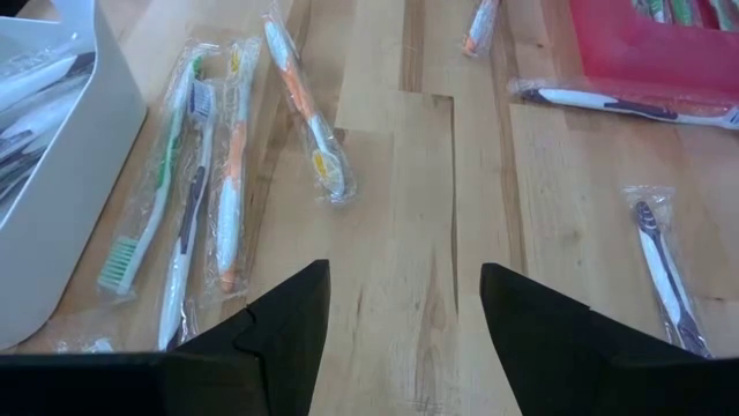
(1) Would the point at x=409, y=199 be more than 50 cm from the camera in this shot?
Solution: no
(2) Q: distance between the point at x=379, y=124 and the point at x=416, y=381?
Solution: 17.1 cm
(3) What distance separates the point at x=379, y=124 from the camera?
Solution: 27.1 cm
(4) Please identify which of the point at x=305, y=398 and the point at x=416, y=381 is nearest the camera.
Solution: the point at x=305, y=398
(5) Report the depth value at the point at x=206, y=19.
Solution: 31.2 cm
(6) What distance separates the point at x=222, y=222 from the camera?
Solution: 22.1 cm
